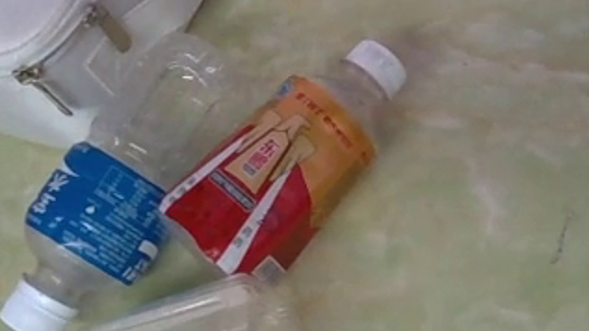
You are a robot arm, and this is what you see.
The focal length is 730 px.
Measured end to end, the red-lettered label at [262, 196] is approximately 89 mm.
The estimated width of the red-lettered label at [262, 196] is 57 mm.
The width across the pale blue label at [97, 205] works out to 60 mm.
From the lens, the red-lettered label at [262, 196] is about 316 mm away.
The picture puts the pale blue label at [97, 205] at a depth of 329 mm.
